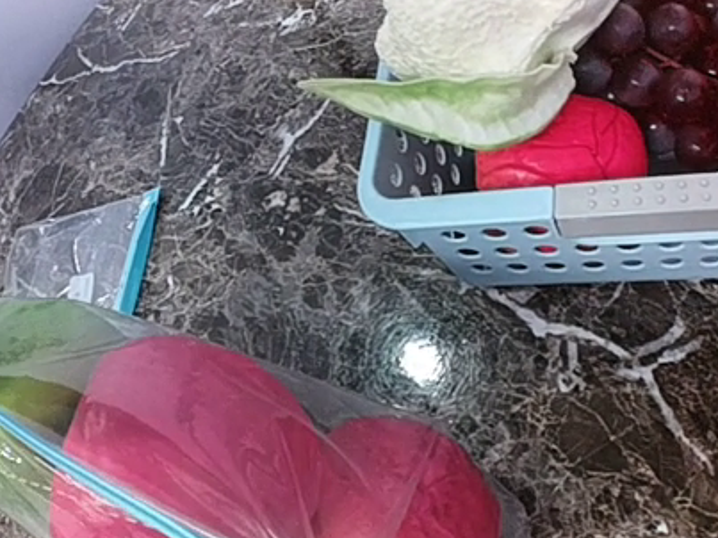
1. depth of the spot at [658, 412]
Roughly 20.1 cm.
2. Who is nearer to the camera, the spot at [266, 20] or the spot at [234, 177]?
The spot at [234, 177] is closer to the camera.
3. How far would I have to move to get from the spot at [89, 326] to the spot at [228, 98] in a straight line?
Roughly 28.1 cm in a straight line.
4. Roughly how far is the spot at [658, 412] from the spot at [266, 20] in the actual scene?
Roughly 38.0 cm.
